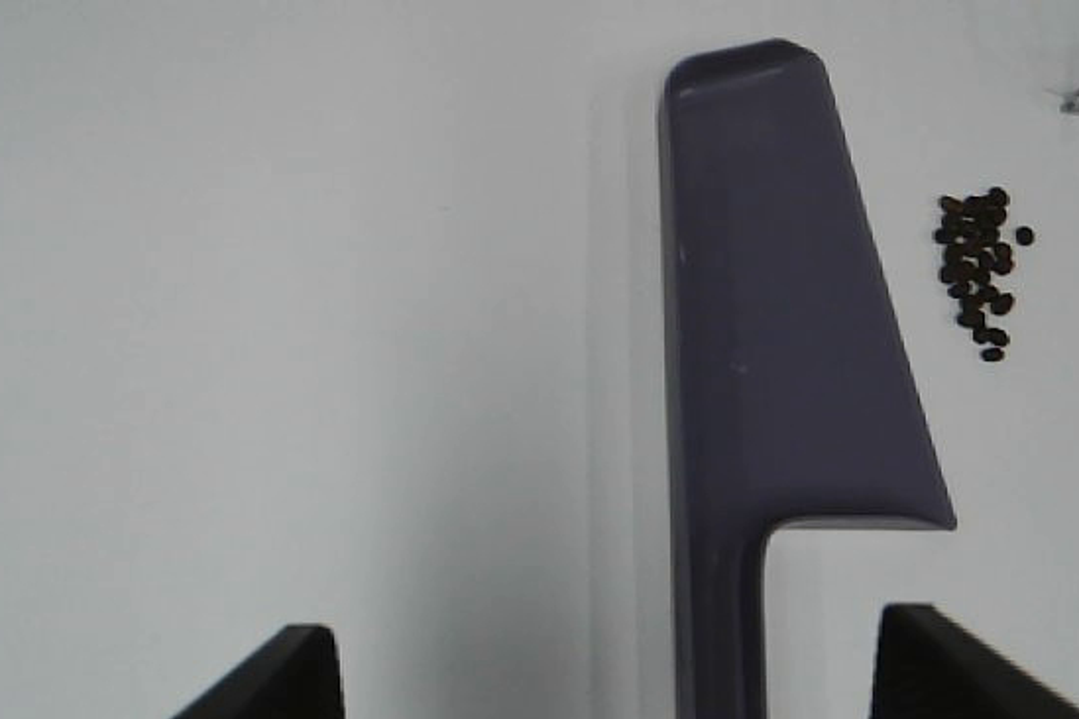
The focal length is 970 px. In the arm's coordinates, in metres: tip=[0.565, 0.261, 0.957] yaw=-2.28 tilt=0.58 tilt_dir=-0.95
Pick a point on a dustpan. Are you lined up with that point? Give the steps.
Dustpan: at (789, 334)
Where the gripper would land: (479, 643)
Offset right in the picture ≈ 0.122 m
Offset up in the picture ≈ 0.125 m
Picture right, in the arm's axes = (cos(yaw), sin(yaw)) = (cos(-2.28), sin(-2.28)) = (-0.651, -0.759)
Picture up, in the arm's axes = (-sin(yaw), cos(yaw)) = (0.759, -0.651)
Move = offset right × picture right + offset up × picture up = 0.122 × (-0.651, -0.759) + 0.125 × (0.759, -0.651) = (0.015, -0.174) m
Target = tip + move = (0.565, 0.261) + (0.015, -0.174) = (0.580, 0.087) m
Length of the move = √(0.015² + (-0.174)²) = 0.175 m
Lined up (within 0.02 m)? 0.175 ≥ 0.02, so no
